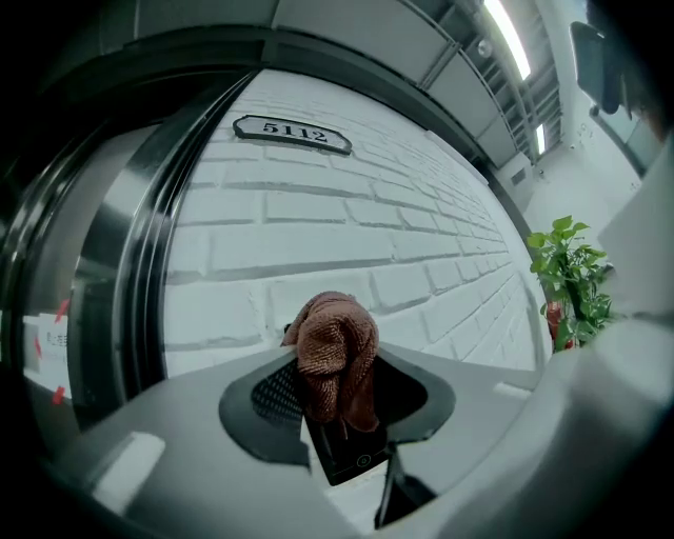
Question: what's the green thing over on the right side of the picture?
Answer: it's a leafy plant.

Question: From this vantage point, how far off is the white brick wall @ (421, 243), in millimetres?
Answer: 280 mm

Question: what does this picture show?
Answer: it shows a wide fisheye view of a crumpled brown cloth on a grey surface in front of a white brick wall with a number sign.

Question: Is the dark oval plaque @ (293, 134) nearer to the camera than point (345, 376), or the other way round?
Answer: Point (345, 376)

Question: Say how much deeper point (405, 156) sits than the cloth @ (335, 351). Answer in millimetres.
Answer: 406 mm

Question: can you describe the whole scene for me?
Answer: a fisheye view shows a grey surface with a bunched-up brown cloth and a dark device with a round button on it, next to a white brick wall. a sign reading 5112 hangs on the wall, with a dark metal-framed door or panel on the left. there's a leafy green plant on the right and bright strip lights on the ceiling.

